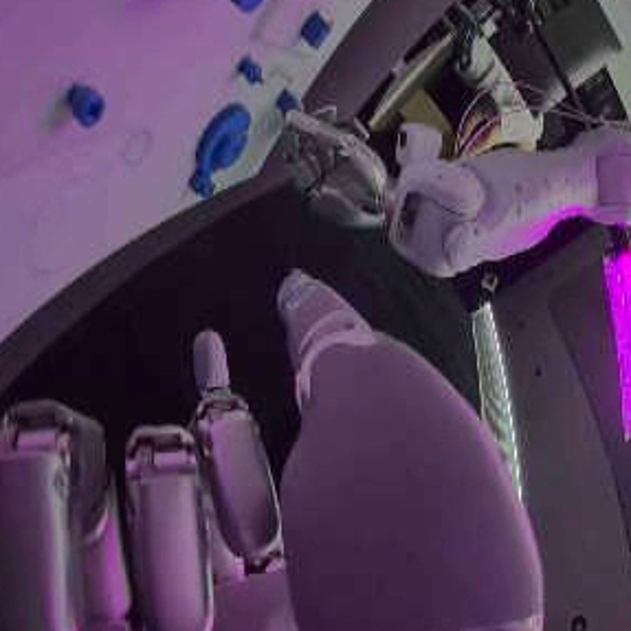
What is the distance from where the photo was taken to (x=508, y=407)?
2176 millimetres

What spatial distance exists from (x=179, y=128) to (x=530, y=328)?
307.3 cm

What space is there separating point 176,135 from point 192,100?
2.6 cm

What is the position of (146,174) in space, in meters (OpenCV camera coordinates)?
(-0.126, -0.092, 0.202)

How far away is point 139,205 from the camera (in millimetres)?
220

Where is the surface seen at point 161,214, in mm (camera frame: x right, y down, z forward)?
(-146, -84, 263)

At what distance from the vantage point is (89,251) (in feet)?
0.625

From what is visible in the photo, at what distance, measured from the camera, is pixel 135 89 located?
136 mm

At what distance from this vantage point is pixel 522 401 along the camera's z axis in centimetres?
213.9

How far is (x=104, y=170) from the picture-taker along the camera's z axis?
0.510 ft

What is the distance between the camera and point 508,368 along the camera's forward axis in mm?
2408

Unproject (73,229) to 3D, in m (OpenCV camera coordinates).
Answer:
(-0.159, -0.055, 0.159)

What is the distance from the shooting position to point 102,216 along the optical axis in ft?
0.599

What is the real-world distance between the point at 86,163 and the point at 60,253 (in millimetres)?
58

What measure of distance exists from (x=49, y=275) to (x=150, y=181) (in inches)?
3.81

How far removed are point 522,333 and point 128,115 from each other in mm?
3121

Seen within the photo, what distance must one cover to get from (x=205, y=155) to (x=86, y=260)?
0.123 metres

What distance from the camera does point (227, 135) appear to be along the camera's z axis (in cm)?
25.1
